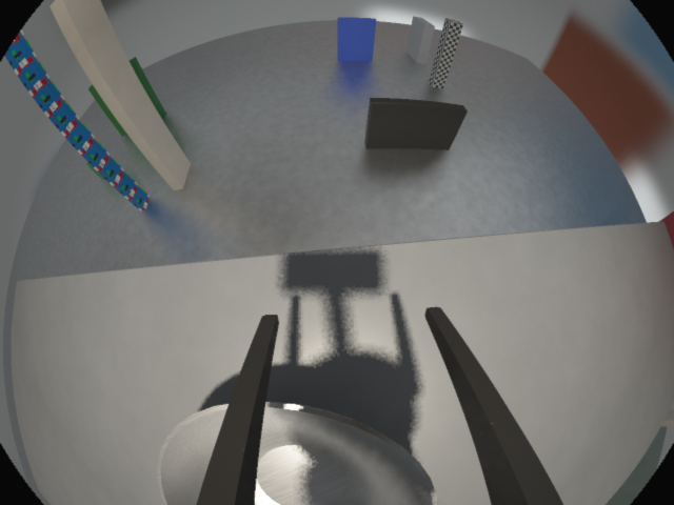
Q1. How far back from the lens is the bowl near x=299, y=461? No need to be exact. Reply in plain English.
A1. Estimated at 139 millimetres.

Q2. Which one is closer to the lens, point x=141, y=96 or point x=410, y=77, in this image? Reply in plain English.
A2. That's point x=141, y=96.

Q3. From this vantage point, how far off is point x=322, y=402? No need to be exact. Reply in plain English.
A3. 162 millimetres.

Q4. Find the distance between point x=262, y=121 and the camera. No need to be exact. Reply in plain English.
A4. 1460 millimetres.

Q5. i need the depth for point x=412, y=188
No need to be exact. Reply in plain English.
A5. Roughly 1231 millimetres.

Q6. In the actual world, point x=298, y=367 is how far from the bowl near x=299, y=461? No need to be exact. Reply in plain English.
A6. 83 millimetres or so.

